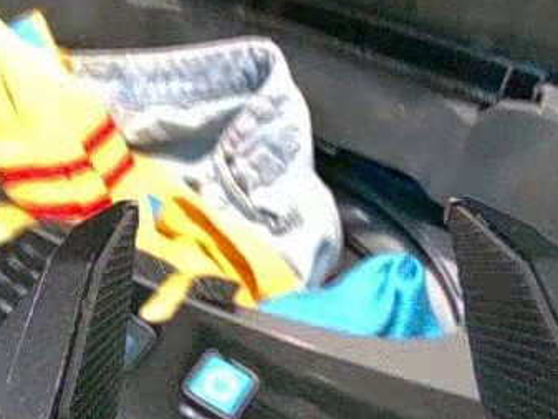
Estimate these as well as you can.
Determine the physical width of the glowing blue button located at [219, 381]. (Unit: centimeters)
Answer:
around 1.9 cm
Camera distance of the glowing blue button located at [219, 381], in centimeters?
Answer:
around 19.2 cm
